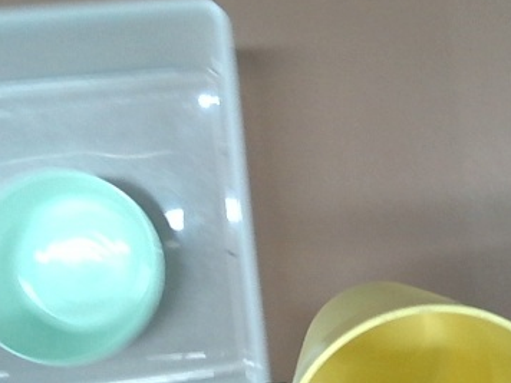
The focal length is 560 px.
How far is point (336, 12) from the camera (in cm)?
40.2
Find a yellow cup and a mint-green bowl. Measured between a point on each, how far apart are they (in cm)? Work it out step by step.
Yellow cup: pixel (427, 376), depth ≈ 22.4 cm
Mint-green bowl: pixel (59, 280), depth ≈ 38.2 cm
Difference across the image ≈ 22.5 cm
Depth difference = 38.2 - 22.4 = 15.8 cm
Distance = √(difference across the image² + depth difference²) = √(22.5² + 15.8²) = 27.5 cm
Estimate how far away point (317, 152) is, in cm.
40.0
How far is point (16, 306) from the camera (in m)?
0.37
